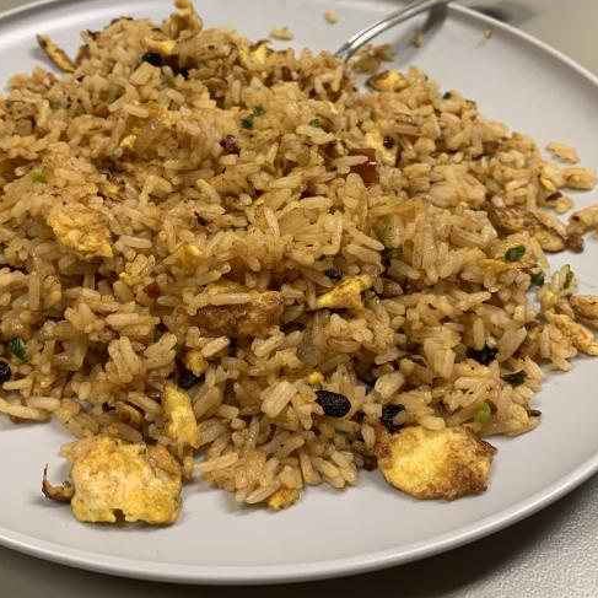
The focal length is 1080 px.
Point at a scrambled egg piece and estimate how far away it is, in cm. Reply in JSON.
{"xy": [436, 462], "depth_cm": 28.0}
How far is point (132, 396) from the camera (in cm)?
30.1
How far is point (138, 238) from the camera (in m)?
0.317
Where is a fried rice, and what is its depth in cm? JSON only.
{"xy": [229, 249], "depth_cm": 30.5}
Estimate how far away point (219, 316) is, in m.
0.300
